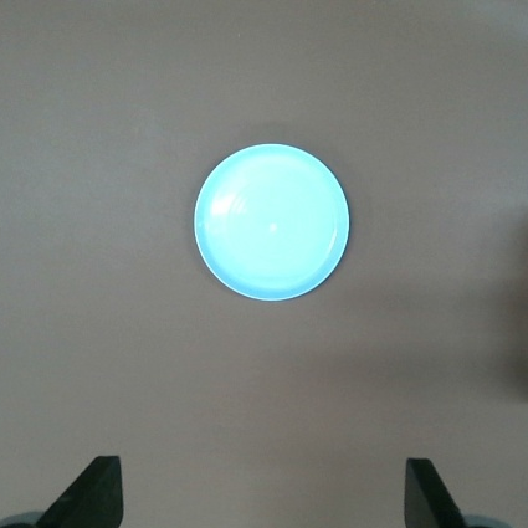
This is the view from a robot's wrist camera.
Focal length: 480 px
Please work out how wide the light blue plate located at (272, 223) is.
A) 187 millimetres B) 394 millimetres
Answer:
A)
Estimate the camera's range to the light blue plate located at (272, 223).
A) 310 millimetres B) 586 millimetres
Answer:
B)
